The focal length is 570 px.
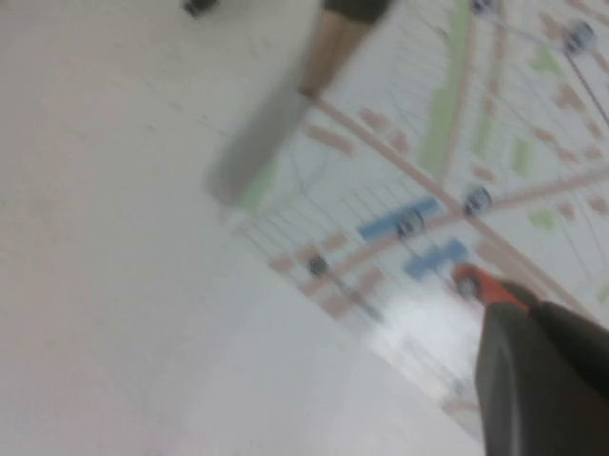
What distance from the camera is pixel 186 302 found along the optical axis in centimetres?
26.9

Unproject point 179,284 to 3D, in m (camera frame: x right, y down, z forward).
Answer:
(-0.054, 0.023, 0.267)

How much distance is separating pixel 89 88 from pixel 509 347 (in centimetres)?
20.9

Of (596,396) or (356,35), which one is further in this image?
(356,35)

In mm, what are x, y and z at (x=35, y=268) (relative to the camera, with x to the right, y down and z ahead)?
(-118, 15, 262)

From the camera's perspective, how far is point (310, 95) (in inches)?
9.76

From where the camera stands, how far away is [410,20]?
0.225 m

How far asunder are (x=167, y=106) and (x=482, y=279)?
0.156 m

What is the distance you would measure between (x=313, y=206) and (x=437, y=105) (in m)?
0.064

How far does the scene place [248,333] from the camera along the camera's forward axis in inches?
10.77

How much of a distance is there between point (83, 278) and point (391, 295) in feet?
0.457

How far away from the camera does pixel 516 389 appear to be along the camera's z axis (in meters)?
0.085

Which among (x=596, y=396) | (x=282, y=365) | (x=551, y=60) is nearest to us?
(x=596, y=396)

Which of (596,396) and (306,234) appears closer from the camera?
(596,396)

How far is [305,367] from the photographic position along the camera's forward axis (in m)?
0.279

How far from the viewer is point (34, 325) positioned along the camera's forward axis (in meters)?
0.268

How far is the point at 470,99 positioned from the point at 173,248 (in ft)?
0.470

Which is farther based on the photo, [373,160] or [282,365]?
[282,365]

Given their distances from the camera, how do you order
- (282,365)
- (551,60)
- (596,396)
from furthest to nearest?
(282,365) → (551,60) → (596,396)

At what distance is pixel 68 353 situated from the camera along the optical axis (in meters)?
0.272

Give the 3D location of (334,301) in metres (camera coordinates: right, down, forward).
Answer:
(0.016, 0.029, 0.250)

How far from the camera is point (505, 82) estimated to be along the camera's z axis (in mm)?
233
